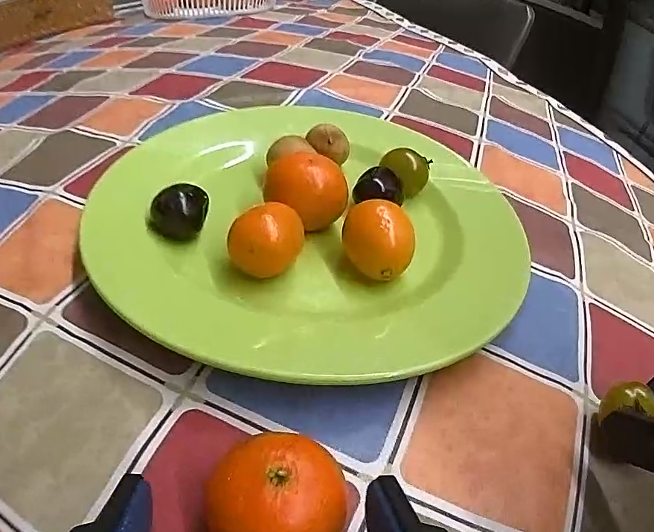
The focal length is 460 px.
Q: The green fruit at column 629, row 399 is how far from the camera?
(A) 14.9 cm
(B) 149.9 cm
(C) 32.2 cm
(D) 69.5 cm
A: (A) 14.9 cm
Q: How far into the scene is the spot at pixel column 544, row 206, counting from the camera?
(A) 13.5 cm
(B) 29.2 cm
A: (B) 29.2 cm
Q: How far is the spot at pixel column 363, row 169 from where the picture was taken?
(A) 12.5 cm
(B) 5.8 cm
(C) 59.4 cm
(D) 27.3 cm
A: (D) 27.3 cm
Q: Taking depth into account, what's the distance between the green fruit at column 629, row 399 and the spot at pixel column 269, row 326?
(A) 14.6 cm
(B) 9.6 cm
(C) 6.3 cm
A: (A) 14.6 cm
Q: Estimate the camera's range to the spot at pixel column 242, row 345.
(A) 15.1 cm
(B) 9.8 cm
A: (A) 15.1 cm
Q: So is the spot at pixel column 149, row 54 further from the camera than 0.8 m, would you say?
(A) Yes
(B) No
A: (B) No
